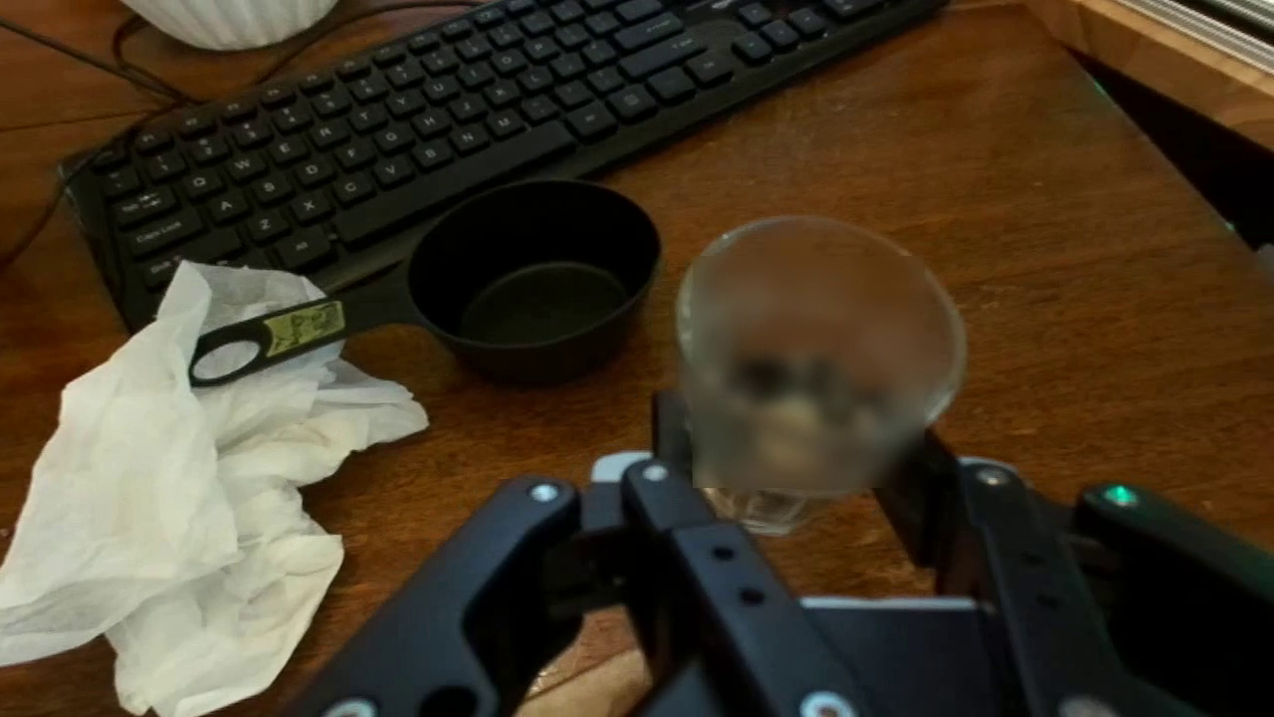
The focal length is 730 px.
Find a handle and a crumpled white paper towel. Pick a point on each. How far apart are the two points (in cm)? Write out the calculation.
Handle: at (301, 330), depth ≈ 24.8 cm
Crumpled white paper towel: at (200, 478), depth ≈ 21.0 cm
Gap in the image plane ≈ 4.6 cm
Depth gap = 24.8 - 21.0 = 3.8 cm
Straight-line distance = √(gap in the image plane² + depth gap²) = √(4.6² + 3.8²) = 6.0 cm
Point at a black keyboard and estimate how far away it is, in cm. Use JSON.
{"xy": [398, 130], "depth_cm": 33.5}
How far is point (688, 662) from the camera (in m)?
0.087
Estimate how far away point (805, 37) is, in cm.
38.5
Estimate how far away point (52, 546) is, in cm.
19.5
